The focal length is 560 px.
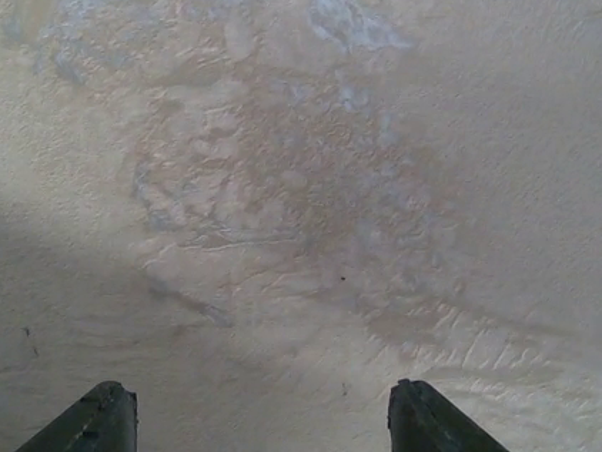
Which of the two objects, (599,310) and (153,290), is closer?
(153,290)

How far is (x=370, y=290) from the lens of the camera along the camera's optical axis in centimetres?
16.2

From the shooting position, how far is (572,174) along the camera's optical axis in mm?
175

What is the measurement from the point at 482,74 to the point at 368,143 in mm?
42

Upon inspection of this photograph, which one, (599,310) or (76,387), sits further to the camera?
(599,310)

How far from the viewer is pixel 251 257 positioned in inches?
6.15

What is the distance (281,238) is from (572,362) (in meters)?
0.094

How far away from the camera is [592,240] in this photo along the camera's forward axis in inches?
6.88

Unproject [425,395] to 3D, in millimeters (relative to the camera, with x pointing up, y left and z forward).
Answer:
(-26, -19, 87)

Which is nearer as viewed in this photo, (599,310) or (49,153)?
(49,153)

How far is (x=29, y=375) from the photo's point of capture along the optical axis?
5.66 inches

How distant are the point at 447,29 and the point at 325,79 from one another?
0.041 m

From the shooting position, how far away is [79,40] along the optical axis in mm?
152

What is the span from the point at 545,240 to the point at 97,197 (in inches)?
5.16

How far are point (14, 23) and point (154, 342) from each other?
97 mm

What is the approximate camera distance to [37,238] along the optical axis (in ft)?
0.480

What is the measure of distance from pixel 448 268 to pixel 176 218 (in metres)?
0.080

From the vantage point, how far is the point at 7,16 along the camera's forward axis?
0.149m

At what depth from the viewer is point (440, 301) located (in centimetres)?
16.5

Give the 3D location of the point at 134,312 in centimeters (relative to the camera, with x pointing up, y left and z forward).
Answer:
(-2.4, 4.5, 15.0)

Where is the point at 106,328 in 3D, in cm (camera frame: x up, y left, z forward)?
(-2.8, 5.3, 14.8)
